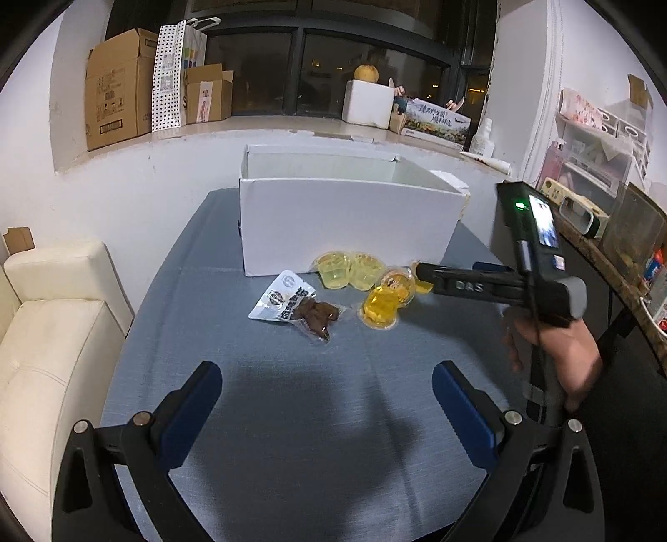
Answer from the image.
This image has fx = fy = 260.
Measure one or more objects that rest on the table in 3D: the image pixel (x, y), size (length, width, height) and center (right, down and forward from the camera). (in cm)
- brown snack package: [317, 316]; [4.3, 3.3, 1.6]; [-1.9, 4.7, 24.8] cm

